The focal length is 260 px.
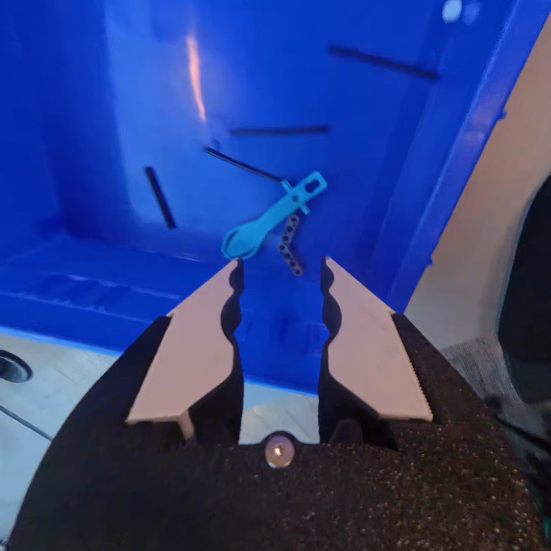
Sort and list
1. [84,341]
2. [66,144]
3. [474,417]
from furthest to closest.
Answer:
1. [66,144]
2. [84,341]
3. [474,417]

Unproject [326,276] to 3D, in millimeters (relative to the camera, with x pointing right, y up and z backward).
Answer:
(25, -1, -125)

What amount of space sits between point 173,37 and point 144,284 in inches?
6.10

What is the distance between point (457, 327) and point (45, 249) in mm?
351

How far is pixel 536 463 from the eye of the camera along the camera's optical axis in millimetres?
999

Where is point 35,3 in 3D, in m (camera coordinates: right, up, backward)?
(-0.141, 0.160, -0.169)

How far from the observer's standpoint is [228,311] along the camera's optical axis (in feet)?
0.323

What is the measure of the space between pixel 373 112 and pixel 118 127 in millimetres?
173

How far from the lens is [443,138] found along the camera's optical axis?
0.431 feet

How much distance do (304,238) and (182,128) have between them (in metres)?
0.114

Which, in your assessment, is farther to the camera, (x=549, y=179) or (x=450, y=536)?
(x=549, y=179)

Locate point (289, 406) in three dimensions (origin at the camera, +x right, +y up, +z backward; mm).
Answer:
(18, -160, -303)

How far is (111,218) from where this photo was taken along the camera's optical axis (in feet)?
0.733

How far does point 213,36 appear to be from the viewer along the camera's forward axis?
0.523 feet

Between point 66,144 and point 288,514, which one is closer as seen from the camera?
point 288,514

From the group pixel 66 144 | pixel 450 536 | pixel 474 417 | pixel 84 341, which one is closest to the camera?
pixel 450 536

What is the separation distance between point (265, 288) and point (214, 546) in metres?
0.172

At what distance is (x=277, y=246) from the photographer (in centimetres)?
20.9

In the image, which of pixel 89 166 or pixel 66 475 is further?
pixel 89 166

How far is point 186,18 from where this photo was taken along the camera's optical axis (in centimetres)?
15.8

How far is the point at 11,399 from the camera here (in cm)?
175.2

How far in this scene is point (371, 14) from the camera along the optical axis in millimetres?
142
